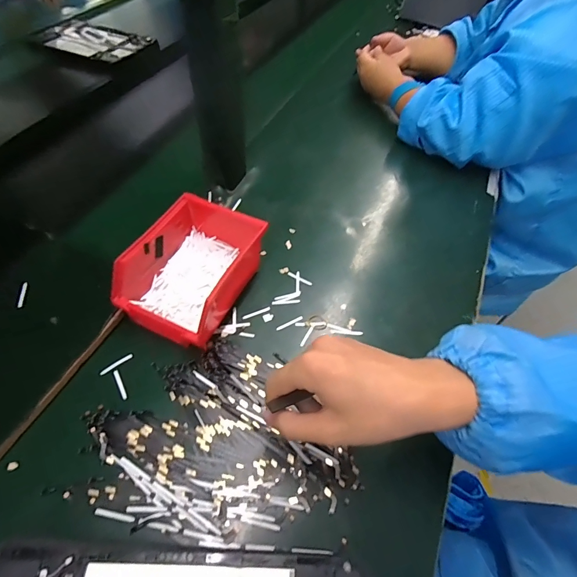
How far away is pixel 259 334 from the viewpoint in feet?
1.26

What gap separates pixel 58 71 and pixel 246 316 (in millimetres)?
841

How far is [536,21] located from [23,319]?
0.73 metres

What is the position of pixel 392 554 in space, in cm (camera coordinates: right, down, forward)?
(8.1, 20.6, 28.0)

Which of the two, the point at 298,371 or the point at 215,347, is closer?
the point at 298,371

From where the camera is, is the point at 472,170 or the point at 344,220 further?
the point at 472,170

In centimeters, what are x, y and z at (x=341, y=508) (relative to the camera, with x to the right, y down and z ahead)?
(4.3, 18.0, 29.6)

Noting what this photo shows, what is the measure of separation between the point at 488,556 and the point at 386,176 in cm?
50.7

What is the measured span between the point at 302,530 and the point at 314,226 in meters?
0.34

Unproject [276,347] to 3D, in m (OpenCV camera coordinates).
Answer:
(-0.013, 0.062, 0.377)

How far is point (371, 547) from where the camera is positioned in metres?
0.28

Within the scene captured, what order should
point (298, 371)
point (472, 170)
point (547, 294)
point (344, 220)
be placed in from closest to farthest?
1. point (298, 371)
2. point (344, 220)
3. point (472, 170)
4. point (547, 294)

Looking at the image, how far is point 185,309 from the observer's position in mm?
376

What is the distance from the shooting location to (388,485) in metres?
0.30

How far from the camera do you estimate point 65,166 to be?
0.70m

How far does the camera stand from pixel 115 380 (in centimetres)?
34.9

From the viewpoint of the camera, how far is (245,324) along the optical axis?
0.39 m

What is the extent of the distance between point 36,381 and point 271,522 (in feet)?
0.98

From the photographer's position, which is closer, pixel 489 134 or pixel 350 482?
pixel 350 482

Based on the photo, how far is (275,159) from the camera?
22.44 inches

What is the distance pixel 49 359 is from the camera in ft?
1.37

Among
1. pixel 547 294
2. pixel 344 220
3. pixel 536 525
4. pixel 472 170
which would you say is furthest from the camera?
pixel 547 294

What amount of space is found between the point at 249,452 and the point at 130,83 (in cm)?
82.1
